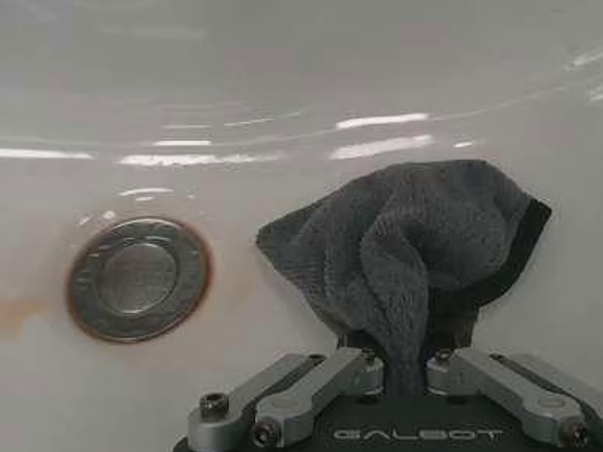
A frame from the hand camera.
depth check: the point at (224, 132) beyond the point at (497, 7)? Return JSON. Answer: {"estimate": true}
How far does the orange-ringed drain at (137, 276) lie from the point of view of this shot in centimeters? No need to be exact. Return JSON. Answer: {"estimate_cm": 27}
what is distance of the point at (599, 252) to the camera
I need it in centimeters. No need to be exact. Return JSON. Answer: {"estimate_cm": 24}
